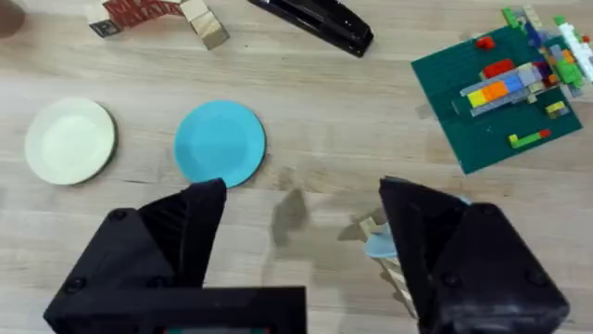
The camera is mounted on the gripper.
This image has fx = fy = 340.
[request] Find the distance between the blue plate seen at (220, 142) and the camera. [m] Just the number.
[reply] 0.430
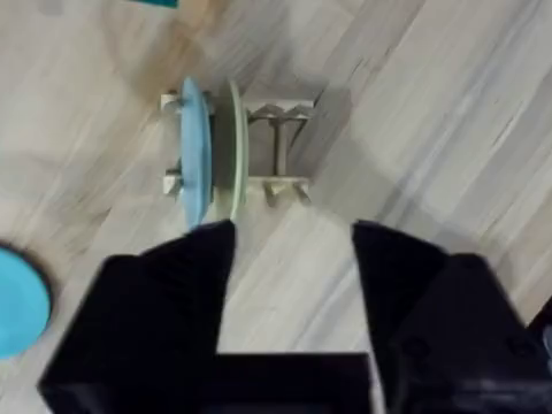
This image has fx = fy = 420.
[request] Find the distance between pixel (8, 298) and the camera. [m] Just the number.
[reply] 0.385
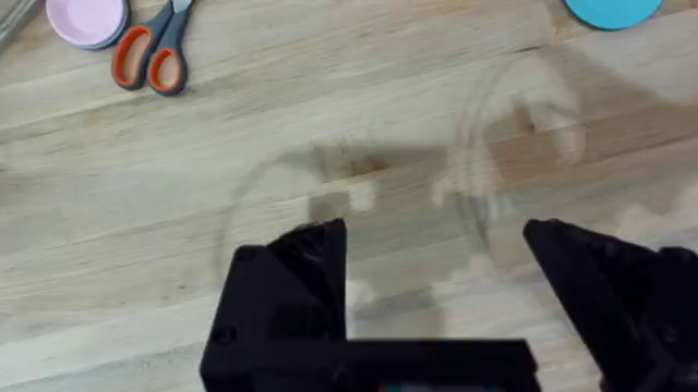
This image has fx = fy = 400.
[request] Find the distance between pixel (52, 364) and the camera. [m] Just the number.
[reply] 0.440
